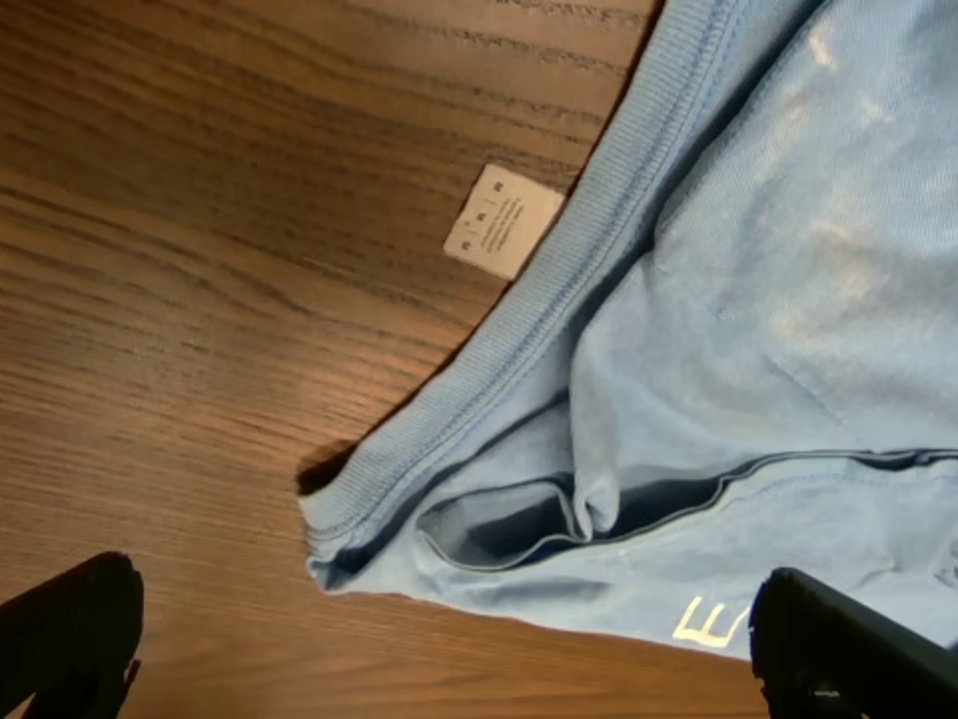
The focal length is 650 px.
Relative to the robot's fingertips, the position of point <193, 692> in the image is lower.
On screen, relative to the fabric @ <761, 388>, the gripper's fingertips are lower.
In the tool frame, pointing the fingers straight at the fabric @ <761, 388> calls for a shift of 3.8 inches right and 0.9 inches down.
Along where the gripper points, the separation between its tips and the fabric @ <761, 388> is 4.1 inches.
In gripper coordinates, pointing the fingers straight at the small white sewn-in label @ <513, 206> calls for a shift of 0.7 inches right and 1.3 inches up.
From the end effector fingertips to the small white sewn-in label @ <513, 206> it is 4.1 inches.
